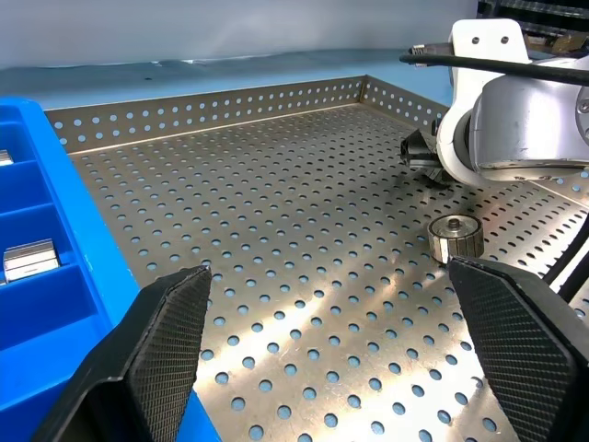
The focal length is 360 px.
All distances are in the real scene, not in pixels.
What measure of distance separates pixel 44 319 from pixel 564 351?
196 mm

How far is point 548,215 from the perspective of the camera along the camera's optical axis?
0.33 m

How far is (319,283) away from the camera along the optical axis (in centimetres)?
23.7

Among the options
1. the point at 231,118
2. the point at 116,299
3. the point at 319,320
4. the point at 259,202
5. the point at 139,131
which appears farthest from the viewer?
the point at 231,118

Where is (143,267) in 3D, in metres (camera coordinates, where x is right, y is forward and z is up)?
(-0.096, 0.229, -0.029)

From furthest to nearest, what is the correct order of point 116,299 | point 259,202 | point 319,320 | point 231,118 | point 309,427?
1. point 231,118
2. point 259,202
3. point 319,320
4. point 309,427
5. point 116,299

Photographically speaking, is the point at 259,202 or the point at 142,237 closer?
the point at 142,237

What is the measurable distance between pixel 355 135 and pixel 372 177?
0.312 feet

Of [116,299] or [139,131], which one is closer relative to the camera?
[116,299]

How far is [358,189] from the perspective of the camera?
333mm

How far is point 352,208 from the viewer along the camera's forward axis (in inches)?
12.10

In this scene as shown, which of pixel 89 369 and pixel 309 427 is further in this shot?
pixel 309 427

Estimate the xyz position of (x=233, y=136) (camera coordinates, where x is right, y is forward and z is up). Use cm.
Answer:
(-6.7, 39.2, 9.2)

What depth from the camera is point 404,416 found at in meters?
0.17

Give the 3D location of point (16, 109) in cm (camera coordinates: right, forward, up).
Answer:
(-19.4, 25.0, 7.9)

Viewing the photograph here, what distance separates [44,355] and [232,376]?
0.09 metres

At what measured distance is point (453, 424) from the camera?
0.17 meters

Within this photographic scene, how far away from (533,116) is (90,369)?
207mm

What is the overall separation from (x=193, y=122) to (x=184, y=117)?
0.038 ft

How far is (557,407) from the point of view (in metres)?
0.06

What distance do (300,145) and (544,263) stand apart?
0.807ft

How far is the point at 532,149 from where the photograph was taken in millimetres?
180

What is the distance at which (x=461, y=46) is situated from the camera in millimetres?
248
